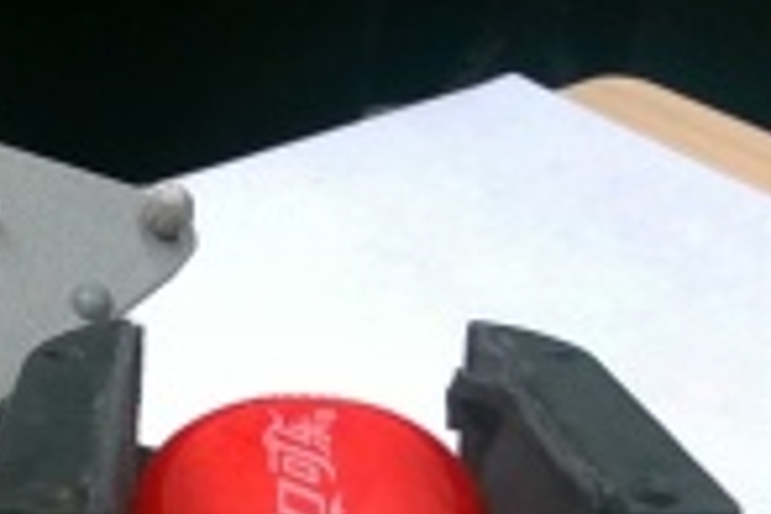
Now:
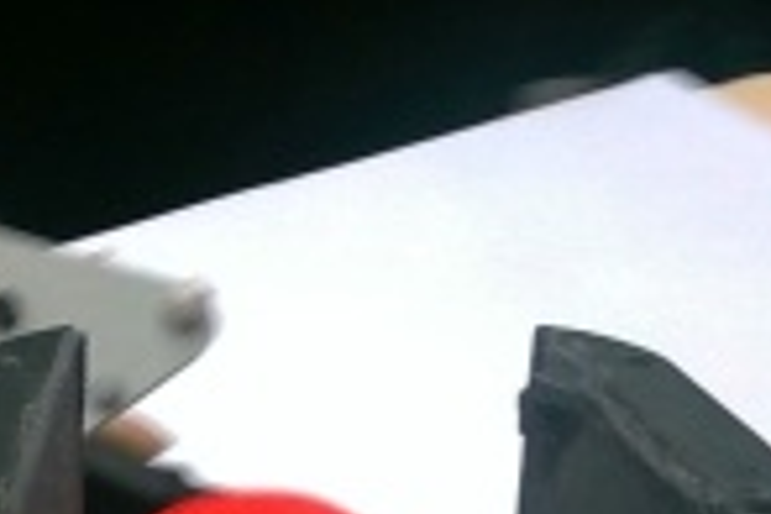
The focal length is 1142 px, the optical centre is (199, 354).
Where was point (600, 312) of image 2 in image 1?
[480, 297]
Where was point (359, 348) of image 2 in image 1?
[250, 340]
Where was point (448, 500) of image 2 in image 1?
hidden
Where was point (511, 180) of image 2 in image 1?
[384, 177]
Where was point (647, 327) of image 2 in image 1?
[527, 310]
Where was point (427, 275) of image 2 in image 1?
[311, 268]
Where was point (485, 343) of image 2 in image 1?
[373, 330]
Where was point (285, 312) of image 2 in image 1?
[173, 308]
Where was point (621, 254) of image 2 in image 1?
[495, 242]
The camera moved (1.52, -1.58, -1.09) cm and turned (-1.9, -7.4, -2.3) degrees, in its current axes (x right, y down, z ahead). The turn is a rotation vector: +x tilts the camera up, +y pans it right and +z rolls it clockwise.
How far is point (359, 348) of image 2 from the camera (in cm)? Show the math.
Match in image 1: (250, 340)
Lens distortion: small
With the camera's turn undone = (250, 340) rotated by (1.9, 7.4, 2.3) degrees = (401, 307)
Disparity in x = 401 − 359 = 42 px
Pixels from centre = 401 − 199 = 202 px
Depth = (focal length × move right − pixels from centre × move ahead) ÷ disparity = (1142 × 1.52 − 202 × (-1.09)) ÷ 42 = (1735.84 − (-220.18)) ÷ 42 = 1956.02 ÷ 42 = 46.6 cm
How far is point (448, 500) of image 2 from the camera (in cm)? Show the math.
Match in image 1: hidden, so can't triangulate
Depth by eye ≈ 39.1 cm
